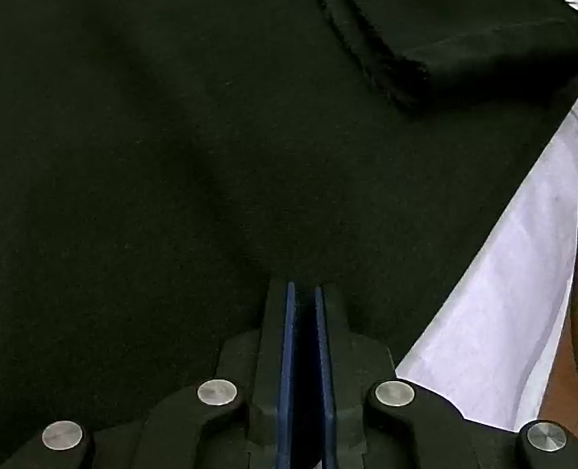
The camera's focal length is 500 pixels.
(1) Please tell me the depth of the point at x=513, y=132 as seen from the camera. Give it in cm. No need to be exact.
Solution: 19 cm
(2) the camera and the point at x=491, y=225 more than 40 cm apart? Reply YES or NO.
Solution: NO
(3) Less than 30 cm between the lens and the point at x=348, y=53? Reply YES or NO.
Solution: YES
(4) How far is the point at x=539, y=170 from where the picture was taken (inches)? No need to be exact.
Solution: 8 in
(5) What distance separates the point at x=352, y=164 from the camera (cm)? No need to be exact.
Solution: 16 cm
